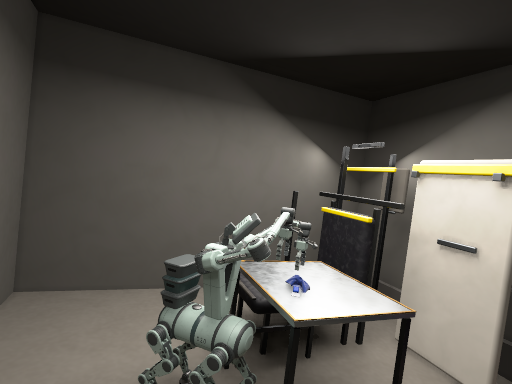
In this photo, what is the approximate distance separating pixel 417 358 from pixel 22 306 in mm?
3530

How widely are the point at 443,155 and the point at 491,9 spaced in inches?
61.74

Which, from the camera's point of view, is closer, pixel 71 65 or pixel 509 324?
pixel 509 324

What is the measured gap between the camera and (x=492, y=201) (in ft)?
7.354

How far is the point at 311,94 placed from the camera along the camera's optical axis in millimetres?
3983

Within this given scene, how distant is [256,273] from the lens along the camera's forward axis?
195.1 cm

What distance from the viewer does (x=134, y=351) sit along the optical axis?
2249 millimetres

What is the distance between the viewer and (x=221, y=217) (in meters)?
3.670

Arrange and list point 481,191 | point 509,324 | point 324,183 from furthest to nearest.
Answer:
point 324,183 → point 509,324 → point 481,191

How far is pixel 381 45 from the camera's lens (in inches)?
105.73

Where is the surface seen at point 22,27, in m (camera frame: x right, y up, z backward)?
(-1.959, 1.380, -2.530)

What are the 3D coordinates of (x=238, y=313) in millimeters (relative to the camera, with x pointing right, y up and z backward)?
(-171, -1190, -2952)

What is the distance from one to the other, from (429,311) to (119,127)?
345.0cm

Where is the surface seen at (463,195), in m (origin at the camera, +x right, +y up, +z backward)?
(1.681, -0.028, -2.442)

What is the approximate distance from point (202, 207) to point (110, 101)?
4.888 feet

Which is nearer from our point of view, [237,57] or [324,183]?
[237,57]

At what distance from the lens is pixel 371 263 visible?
2.711 m

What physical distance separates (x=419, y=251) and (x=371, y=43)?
75.66 inches

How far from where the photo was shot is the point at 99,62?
305.4cm

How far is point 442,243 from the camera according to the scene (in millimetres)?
2535

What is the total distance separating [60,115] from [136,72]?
86.4cm

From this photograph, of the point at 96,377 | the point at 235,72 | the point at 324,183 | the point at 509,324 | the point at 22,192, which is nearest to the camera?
the point at 96,377

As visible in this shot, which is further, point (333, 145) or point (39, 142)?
point (333, 145)
